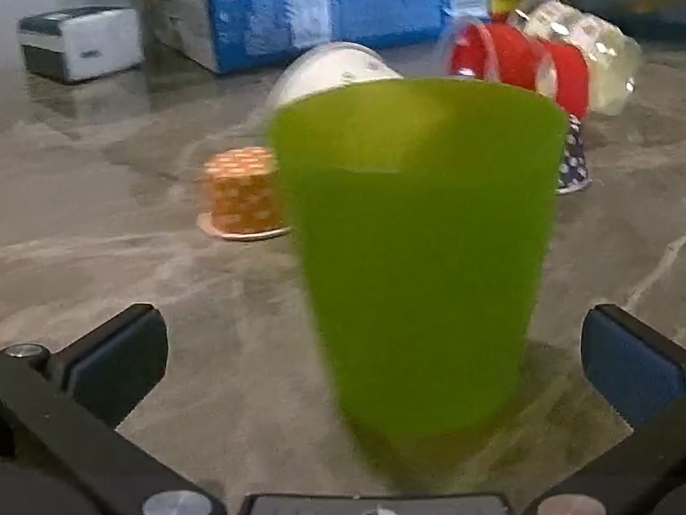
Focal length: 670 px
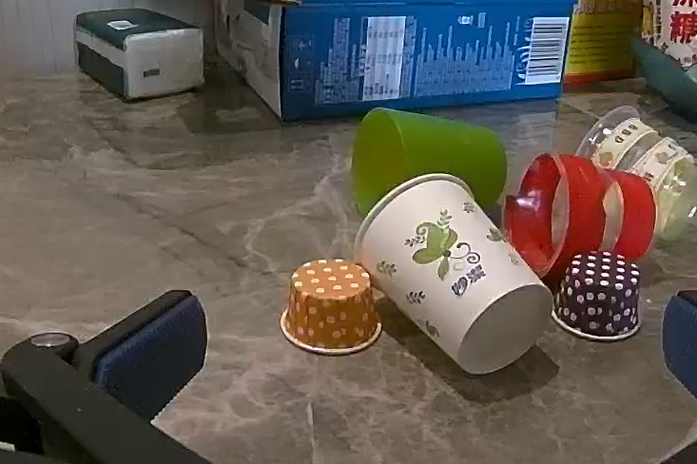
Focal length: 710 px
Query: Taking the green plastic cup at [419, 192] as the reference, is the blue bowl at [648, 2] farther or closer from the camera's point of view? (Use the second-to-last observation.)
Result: farther
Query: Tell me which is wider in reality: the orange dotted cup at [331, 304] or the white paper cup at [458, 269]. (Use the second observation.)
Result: the white paper cup
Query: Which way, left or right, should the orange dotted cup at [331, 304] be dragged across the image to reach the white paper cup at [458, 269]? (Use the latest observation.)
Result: right
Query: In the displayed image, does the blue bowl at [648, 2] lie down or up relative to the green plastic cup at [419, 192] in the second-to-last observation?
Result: up
